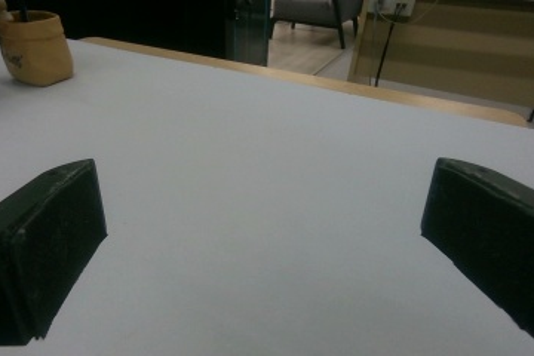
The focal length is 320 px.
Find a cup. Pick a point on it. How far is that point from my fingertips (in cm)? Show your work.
Where the fingertips would meet: pixel (265, 196), depth ≈ 11.2 cm
Cup: pixel (37, 45), depth ≈ 38.9 cm
Forward = object depth − fingertip depth = 38.9 − 11.2 = 27.7 cm
Right of the fingertips ≈ -25.5 cm
Down from the fingertips ≈ -16.8 cm
Total distance = √(forward² + right² + down²) = √(27.7² + (-25.5)² + (-16.8)²) = 41.2 cm
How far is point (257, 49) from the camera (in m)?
2.008
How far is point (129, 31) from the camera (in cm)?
137.5
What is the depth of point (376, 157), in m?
0.285
